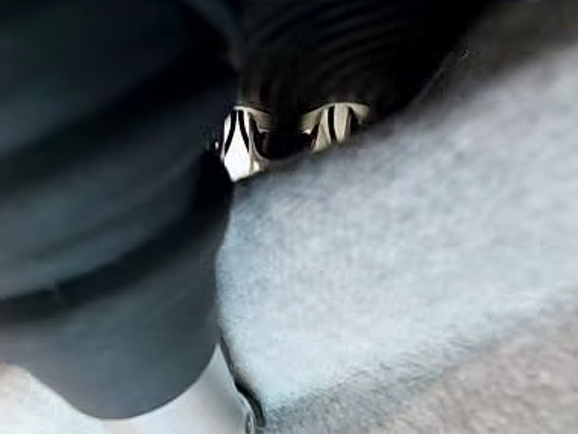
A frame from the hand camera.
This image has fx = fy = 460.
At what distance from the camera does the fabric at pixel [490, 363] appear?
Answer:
Around 8.9 cm.
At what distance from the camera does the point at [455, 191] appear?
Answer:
Around 8.2 cm.
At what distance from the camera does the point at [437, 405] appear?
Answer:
Around 8.9 cm.
